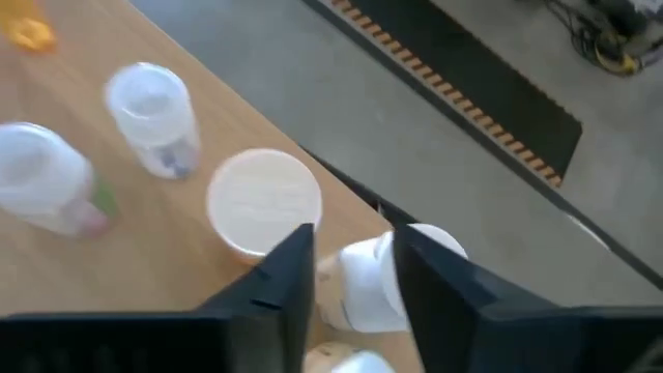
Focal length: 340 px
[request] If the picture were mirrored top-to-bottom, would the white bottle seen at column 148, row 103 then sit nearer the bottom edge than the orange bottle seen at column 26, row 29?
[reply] No
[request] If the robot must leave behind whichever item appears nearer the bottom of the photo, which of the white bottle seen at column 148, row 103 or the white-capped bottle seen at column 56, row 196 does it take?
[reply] The white bottle
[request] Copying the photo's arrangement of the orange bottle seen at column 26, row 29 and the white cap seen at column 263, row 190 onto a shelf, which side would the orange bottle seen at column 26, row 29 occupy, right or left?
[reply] Left
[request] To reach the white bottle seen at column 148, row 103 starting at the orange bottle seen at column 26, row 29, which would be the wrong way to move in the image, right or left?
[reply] Left
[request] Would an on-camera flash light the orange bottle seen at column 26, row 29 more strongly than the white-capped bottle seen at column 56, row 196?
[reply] No
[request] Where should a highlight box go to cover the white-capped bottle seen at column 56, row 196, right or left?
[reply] Left
